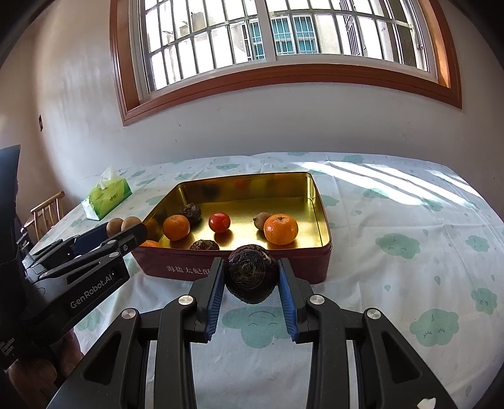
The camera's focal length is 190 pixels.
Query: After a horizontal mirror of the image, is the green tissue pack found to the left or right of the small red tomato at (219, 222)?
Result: right
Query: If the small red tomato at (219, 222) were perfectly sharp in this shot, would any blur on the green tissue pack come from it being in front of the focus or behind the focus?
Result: behind the focus
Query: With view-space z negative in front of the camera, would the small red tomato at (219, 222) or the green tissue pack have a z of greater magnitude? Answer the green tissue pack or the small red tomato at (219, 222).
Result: the green tissue pack
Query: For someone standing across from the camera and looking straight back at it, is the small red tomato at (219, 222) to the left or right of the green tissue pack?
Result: left
